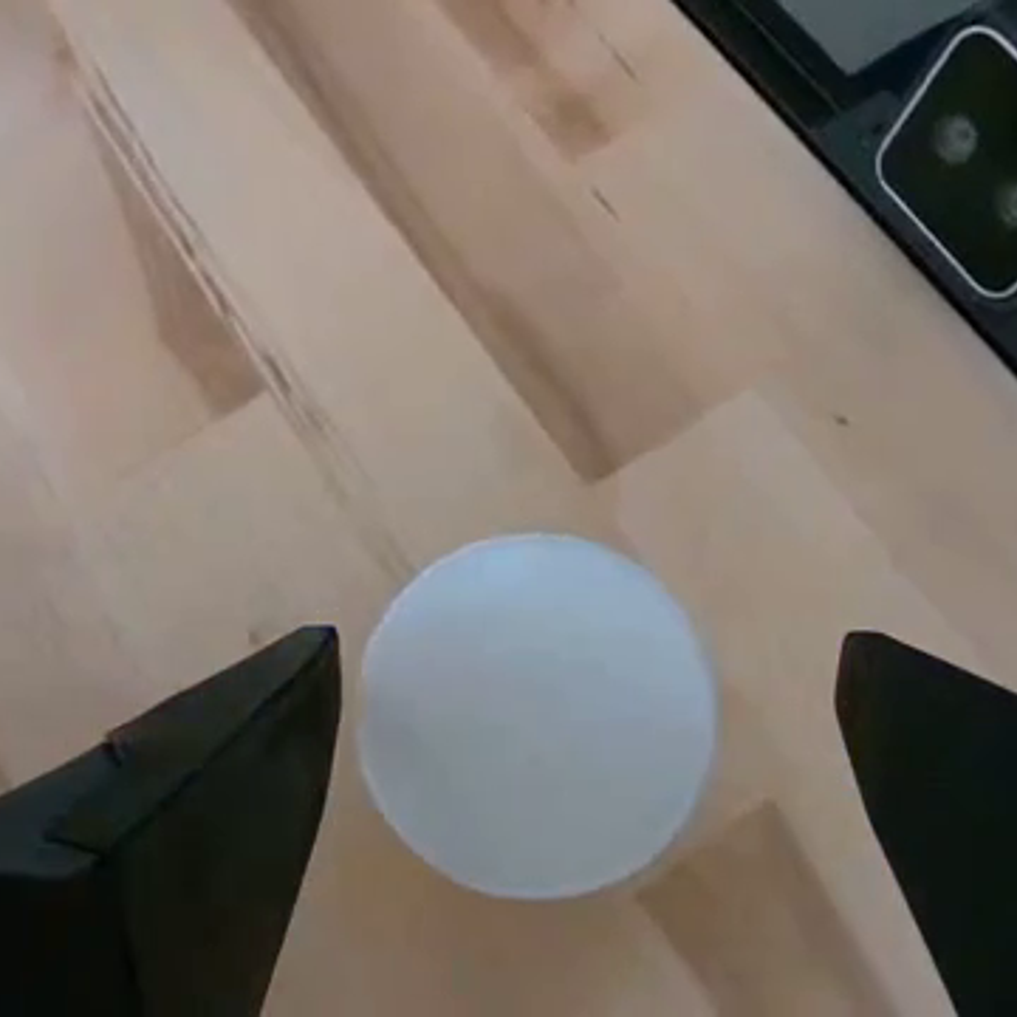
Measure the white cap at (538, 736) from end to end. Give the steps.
Physical size ≈ 4.4 cm
Edge pixels: (538, 532), (538, 899)
Size in the image = 899 - 532 = 367 px
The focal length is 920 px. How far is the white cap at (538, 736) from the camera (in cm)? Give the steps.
Distance from the camera = focal length × physical size / size in the image = 920 × 4.4 / 367 = 11.0 cm
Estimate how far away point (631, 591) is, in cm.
11.5
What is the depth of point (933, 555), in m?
0.19
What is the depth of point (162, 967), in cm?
6.4
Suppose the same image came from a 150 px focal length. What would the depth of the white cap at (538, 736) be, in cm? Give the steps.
Distance from the camera = focal length × physical size / size in the image = 150 × 4.4 / 367 = 1.8 cm
